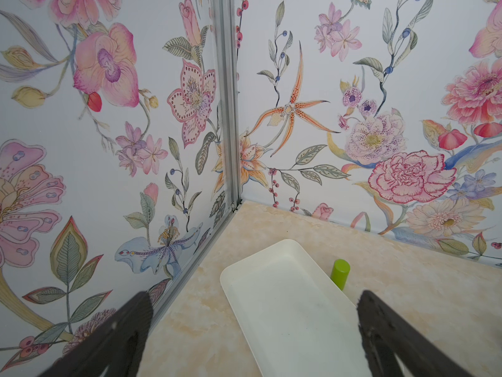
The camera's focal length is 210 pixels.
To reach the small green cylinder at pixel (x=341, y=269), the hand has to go right.
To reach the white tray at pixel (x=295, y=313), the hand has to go right.
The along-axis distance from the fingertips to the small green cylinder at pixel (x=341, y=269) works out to 229 mm.
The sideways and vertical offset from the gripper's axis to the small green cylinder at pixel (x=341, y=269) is 164 mm right and 230 mm down.
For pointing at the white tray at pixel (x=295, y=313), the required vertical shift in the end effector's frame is down.
